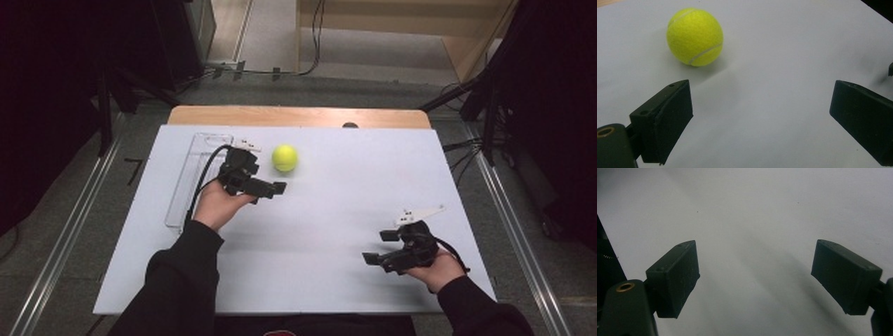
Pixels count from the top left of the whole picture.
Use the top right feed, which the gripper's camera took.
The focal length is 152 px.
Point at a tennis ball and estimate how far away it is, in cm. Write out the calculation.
Location: (695, 36)
Edges: (667, 31), (722, 42)
Span in pixels = √((722 - 667)² + (42 - 31)²) = 56 px
Actual span ≈ 5.9 cm
Distance = focal length × actual span / span in pixels = 152 × 5.9 / 56 = 16.0 cm
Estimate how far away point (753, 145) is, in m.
0.180
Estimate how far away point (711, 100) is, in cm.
19.2
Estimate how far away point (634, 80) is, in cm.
18.2
